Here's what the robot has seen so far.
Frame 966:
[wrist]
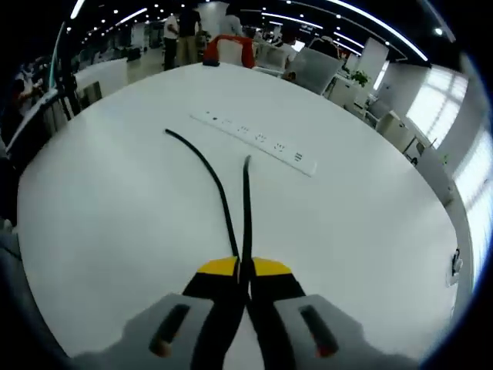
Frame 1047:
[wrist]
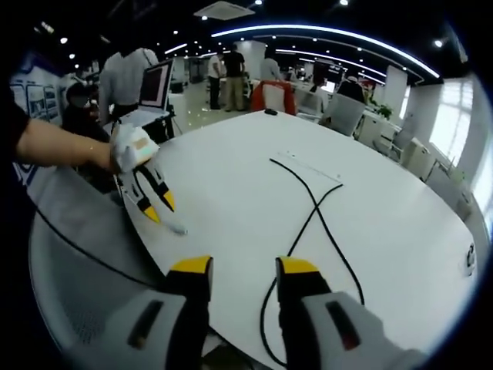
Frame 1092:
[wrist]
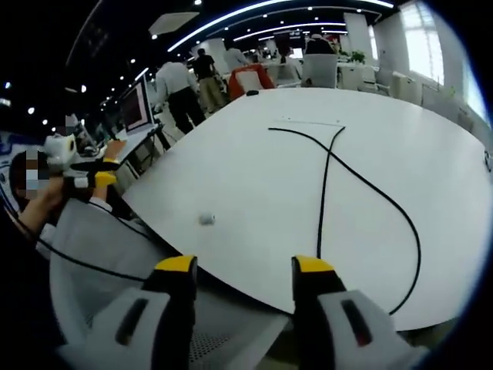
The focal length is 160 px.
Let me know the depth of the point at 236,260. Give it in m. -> 0.265
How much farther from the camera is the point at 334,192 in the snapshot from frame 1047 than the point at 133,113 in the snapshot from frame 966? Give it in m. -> 0.155
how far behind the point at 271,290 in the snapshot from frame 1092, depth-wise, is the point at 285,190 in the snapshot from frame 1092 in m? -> 0.137
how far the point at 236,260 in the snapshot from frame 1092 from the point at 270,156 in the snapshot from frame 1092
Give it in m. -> 0.300
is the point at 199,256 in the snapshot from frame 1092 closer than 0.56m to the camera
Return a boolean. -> true
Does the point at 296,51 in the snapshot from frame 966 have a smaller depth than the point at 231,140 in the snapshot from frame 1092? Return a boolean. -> false
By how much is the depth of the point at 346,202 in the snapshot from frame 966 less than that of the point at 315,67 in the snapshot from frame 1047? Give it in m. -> 1.988
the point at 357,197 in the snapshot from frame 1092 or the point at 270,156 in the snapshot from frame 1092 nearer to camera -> point at 357,197 in the snapshot from frame 1092
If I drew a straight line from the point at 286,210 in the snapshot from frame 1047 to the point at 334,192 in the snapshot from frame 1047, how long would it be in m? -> 0.198
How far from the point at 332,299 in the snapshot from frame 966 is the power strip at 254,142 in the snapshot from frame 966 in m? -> 0.296
